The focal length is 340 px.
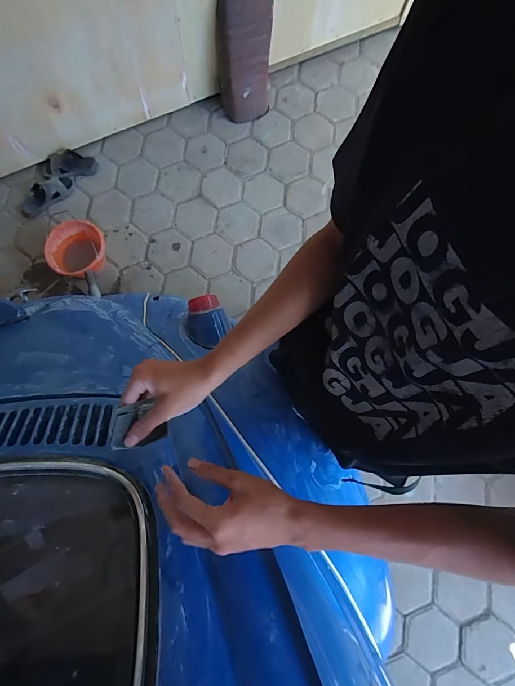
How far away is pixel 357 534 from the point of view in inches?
13.08

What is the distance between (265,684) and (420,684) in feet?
4.555

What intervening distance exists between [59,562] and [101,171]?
5.323 ft

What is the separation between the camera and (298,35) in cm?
155.0

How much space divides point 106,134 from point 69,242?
612mm

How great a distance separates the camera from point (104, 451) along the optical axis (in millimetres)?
447

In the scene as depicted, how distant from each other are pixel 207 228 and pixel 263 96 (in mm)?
669

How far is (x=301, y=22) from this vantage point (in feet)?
4.922

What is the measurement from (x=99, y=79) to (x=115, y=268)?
739 millimetres

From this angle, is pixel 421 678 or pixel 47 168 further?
pixel 47 168

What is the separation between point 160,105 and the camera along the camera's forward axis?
160.0 cm

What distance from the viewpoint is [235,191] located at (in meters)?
1.602

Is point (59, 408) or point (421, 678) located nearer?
point (59, 408)

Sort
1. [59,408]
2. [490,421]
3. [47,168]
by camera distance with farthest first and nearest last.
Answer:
[47,168], [59,408], [490,421]

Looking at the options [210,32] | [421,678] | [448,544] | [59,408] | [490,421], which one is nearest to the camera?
[490,421]

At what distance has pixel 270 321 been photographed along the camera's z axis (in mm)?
427

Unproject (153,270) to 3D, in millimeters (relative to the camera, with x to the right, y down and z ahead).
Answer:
(-465, -319, 1509)

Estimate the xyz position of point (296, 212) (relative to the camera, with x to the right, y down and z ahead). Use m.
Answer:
(0.173, -0.591, 1.611)

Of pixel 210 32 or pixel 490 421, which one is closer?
pixel 490 421

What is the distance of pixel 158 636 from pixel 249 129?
1.849 meters

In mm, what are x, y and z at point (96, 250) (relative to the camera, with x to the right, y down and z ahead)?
(-712, -402, 1476)

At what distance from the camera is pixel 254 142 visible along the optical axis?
164.2 centimetres

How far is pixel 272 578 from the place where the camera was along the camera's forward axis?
41.0 centimetres
